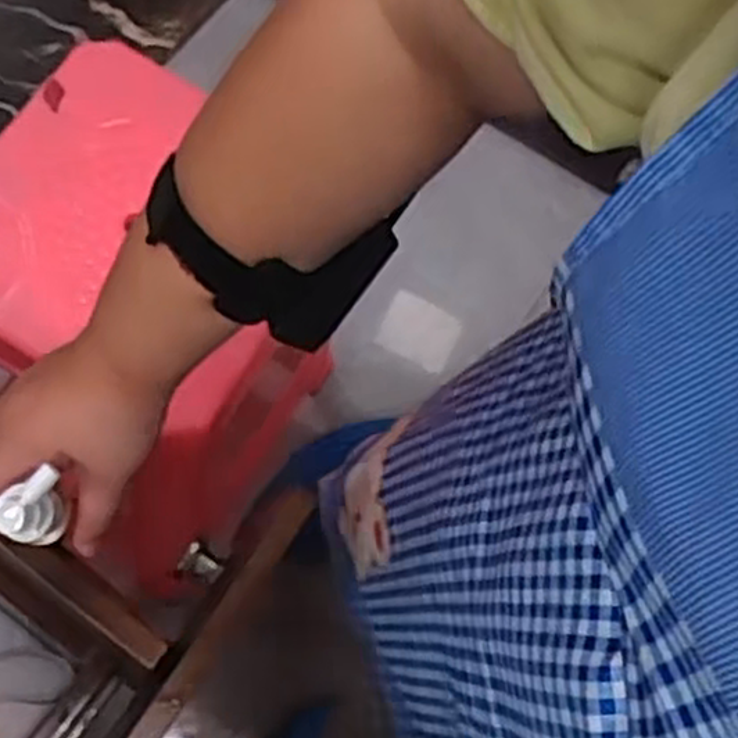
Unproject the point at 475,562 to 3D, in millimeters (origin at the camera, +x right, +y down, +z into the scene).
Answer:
(42, 79, 425)

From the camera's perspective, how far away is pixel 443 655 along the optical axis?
0.483 meters

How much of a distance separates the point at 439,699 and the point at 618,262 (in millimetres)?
338

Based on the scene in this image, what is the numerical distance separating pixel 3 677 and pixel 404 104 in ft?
1.498

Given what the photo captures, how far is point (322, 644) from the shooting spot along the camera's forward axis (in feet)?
3.724

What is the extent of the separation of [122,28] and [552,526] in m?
1.193

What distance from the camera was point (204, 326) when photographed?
42.3 cm

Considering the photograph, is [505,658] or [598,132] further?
[505,658]

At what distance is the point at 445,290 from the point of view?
1352mm

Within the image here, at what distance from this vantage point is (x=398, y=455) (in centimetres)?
58.2

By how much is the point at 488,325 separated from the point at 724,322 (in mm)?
1176

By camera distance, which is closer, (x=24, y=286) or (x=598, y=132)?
(x=598, y=132)

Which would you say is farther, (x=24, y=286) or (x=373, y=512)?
(x=24, y=286)

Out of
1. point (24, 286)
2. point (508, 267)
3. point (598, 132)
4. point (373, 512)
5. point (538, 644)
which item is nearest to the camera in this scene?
point (598, 132)

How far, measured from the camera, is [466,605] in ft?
1.420

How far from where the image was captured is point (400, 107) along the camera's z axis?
0.353 meters

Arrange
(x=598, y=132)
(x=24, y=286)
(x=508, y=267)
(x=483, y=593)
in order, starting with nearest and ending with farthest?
(x=598, y=132) < (x=483, y=593) < (x=24, y=286) < (x=508, y=267)

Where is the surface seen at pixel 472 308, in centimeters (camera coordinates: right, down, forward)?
(13.0, -7.9, 136.5)

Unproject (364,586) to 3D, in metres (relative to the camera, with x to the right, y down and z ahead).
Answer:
(-0.004, 0.135, 0.643)

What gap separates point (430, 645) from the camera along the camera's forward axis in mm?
506

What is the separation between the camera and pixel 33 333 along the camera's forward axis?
0.768 metres

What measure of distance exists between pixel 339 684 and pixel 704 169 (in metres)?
1.000

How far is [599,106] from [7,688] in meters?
0.508
